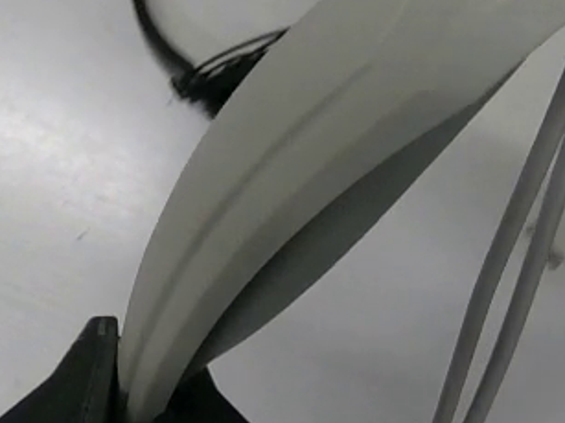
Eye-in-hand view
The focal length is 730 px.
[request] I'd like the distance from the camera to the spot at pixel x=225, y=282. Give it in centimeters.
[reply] Roughly 8.7 cm
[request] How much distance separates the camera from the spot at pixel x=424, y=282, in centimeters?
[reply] Roughly 44.9 cm
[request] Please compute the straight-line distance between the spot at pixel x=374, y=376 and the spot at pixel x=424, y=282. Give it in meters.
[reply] Roughly 0.064 m
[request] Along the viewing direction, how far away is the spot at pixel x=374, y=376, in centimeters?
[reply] Roughly 44.6 cm
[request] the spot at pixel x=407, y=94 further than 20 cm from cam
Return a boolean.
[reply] False
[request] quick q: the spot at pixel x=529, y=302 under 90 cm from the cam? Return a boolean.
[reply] True
